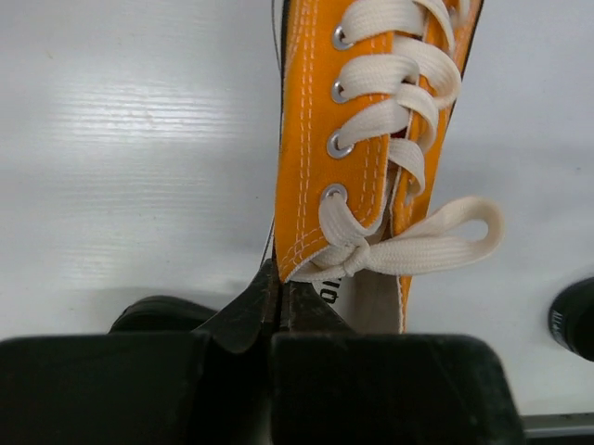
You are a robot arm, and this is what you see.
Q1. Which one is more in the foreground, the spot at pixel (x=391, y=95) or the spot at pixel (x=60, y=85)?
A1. the spot at pixel (x=391, y=95)

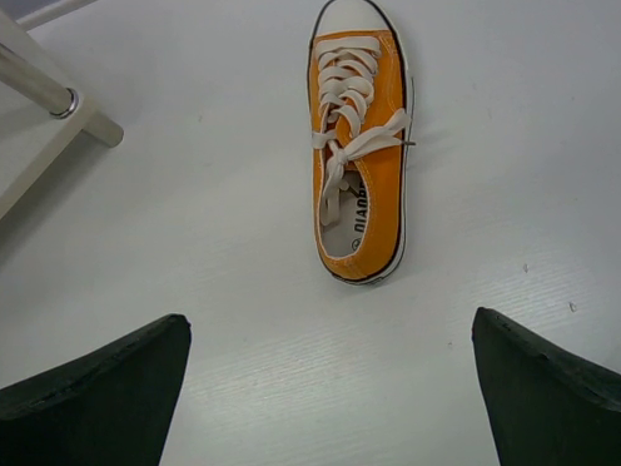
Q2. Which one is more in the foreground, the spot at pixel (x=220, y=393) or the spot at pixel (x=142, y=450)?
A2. the spot at pixel (x=142, y=450)

